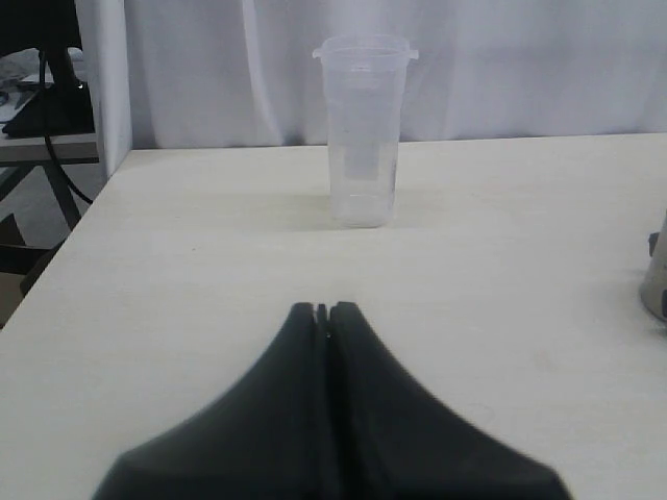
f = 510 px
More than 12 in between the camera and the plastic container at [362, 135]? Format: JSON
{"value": true}
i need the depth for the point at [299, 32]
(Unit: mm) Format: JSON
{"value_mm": 603}
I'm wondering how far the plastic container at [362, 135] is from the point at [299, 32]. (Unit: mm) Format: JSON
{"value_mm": 218}
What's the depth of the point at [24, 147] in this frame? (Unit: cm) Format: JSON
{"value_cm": 72.0}
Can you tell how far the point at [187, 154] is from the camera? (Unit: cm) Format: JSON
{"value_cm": 66.7}
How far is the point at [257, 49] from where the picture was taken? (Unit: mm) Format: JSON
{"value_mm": 612}
